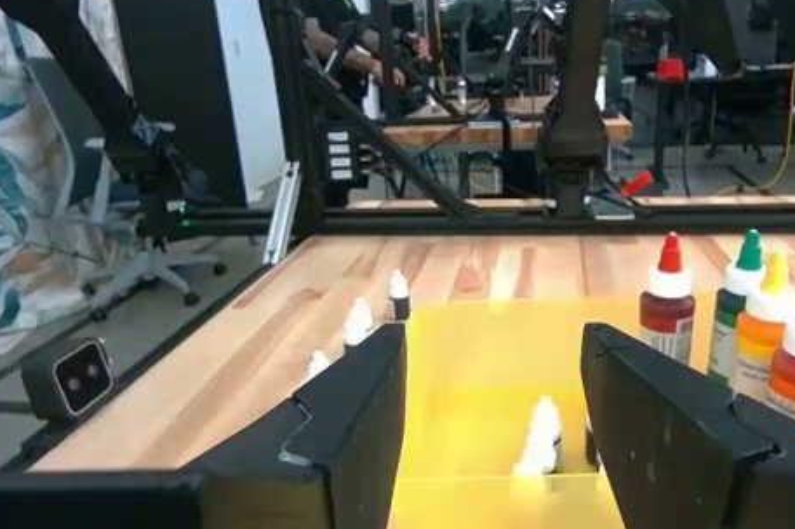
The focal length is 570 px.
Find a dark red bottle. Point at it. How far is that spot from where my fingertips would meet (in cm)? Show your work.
Where the fingertips would meet: pixel (504, 354), depth ~ 10.9 cm
Dark red bottle: pixel (668, 303), depth ~ 36.5 cm
Ahead = object depth - fingertip depth = 36.5 - 10.9 = 25.6 cm
Right of the fingertips ~ 13.1 cm
Down from the fingertips ~ 1.1 cm
Straight-line distance = sqrt(ahead**2 + right**2 + down**2) = sqrt(25.6**2 + 13.1**2 + 1.1**2) = 28.8 cm
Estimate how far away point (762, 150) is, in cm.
464.7
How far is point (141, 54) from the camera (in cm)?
286.9
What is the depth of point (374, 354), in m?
0.090
